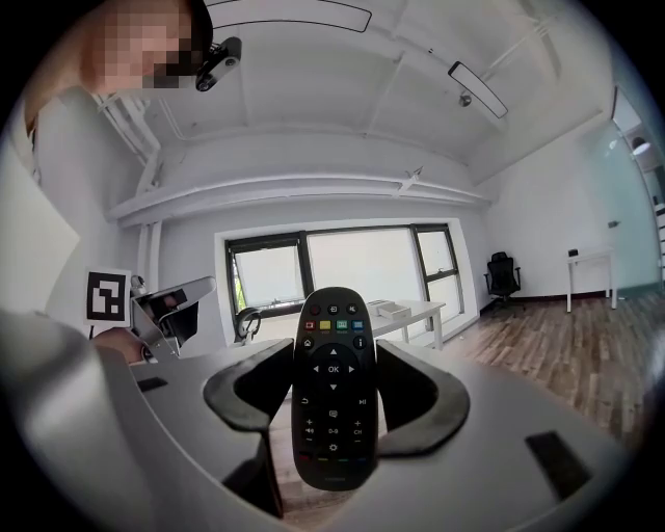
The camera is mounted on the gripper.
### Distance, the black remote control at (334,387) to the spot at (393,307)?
My estimate is 1.37m.

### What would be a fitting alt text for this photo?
A fisheye view from a gripper in a bright, white-walled room with windows and a wooden floor.

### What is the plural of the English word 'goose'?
Geese

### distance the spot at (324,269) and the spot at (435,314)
Just about 1.30m.

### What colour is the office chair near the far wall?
The office chair is black.

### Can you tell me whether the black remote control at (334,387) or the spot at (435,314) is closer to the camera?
That's the black remote control at (334,387).

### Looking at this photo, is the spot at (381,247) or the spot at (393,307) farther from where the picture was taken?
The spot at (381,247).

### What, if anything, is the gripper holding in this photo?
The gripper is holding a remote control between its jaws.

